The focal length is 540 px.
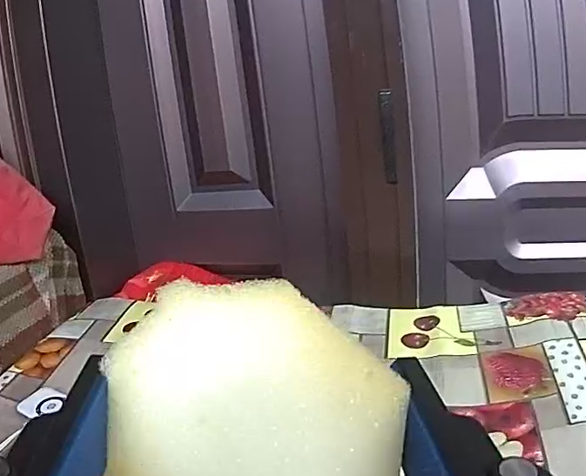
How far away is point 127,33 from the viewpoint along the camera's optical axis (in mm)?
998

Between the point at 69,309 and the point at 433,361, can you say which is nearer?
the point at 433,361

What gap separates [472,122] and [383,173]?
0.219 metres

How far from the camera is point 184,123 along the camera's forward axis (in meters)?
1.037

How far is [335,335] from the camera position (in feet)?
0.367

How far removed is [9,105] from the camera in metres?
0.902

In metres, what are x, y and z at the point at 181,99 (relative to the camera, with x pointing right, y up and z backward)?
(-0.219, 0.275, -1.022)

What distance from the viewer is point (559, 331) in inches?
25.31

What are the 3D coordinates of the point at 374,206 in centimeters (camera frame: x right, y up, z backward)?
(13.2, 5.0, -86.0)

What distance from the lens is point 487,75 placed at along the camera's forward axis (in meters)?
0.868

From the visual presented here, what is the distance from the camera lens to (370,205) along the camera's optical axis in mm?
860

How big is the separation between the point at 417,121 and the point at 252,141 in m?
0.313

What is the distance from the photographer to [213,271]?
1.135 metres

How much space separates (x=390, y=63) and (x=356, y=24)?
0.258 feet

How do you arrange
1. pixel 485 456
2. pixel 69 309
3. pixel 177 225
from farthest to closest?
pixel 177 225, pixel 69 309, pixel 485 456

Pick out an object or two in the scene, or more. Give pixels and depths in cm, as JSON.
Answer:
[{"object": "fruit-patterned tablecloth", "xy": [572, 404], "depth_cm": 51.5}, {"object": "pale yellow sponge", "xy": [252, 431], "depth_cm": 9.9}]

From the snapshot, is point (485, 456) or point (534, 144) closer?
point (485, 456)

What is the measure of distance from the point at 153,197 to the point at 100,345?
44.1 centimetres
